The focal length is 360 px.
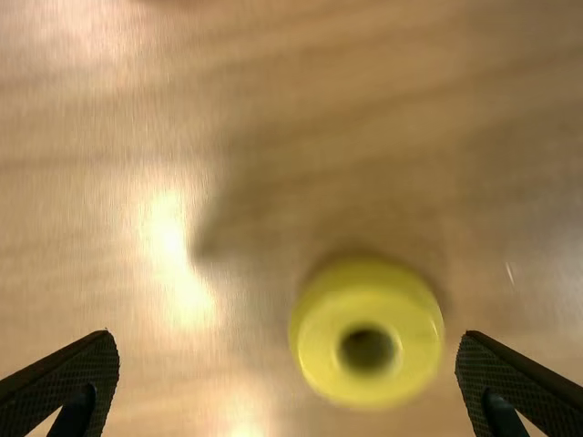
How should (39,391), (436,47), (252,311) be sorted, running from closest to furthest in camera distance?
(39,391)
(436,47)
(252,311)

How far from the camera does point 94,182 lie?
12.1 centimetres

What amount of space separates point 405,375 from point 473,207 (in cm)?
5.8

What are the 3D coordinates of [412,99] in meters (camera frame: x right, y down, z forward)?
(0.038, -0.036, 0.105)

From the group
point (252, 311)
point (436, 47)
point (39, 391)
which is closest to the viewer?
point (39, 391)

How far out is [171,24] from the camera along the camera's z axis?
104 millimetres

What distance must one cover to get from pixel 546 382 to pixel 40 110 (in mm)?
153

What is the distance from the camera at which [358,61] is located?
0.104 meters

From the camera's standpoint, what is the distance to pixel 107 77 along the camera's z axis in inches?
4.34

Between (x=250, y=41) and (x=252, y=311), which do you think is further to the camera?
(x=252, y=311)

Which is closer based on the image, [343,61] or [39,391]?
[39,391]

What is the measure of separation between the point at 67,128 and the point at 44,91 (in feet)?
0.043

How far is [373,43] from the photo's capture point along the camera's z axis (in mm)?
102

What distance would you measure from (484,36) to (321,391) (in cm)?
11.7

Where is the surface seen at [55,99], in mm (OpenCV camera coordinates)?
(-75, -39, 113)

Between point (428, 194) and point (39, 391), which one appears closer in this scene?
point (39, 391)

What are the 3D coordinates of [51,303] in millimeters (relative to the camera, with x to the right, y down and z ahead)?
(-91, 33, 136)

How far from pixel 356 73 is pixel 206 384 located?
0.128 metres

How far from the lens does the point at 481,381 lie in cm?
8.2

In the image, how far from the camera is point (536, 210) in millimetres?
112

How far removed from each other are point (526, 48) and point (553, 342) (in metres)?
0.100

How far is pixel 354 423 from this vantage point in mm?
142

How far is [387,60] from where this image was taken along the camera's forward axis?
0.103m
